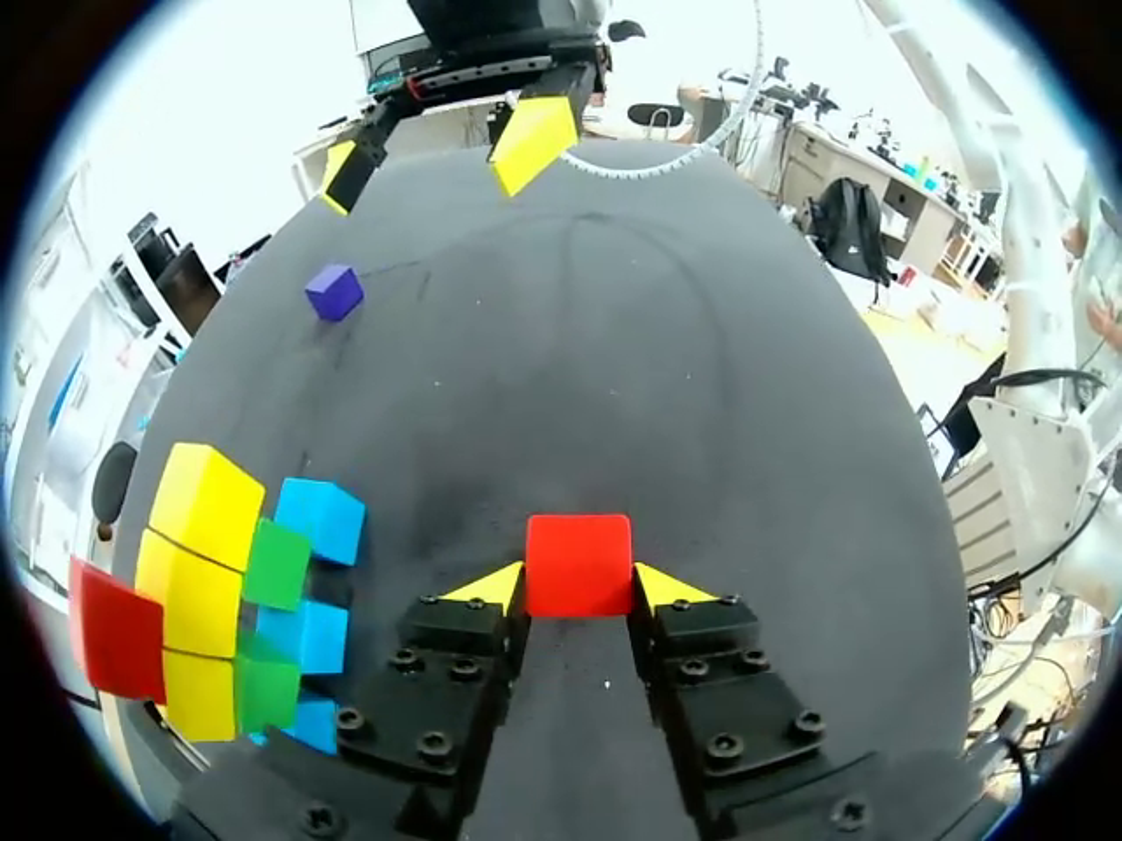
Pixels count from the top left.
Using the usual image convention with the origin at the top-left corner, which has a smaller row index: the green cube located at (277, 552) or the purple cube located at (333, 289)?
the purple cube
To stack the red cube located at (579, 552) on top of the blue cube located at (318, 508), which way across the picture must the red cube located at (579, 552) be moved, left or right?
left
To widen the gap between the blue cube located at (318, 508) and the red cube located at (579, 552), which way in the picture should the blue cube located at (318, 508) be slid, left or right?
left
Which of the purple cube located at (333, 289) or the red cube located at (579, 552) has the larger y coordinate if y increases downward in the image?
the red cube
